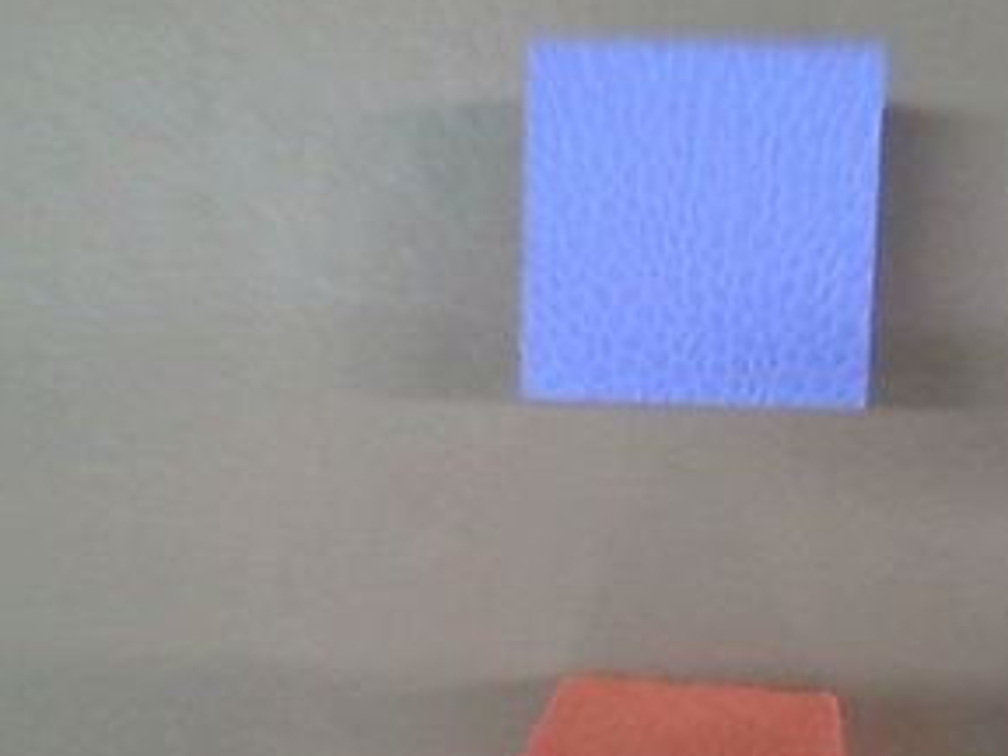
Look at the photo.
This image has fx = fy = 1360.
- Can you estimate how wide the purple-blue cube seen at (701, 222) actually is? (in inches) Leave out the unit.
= 2.4
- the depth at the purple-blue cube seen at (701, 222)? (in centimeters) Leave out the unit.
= 23.2
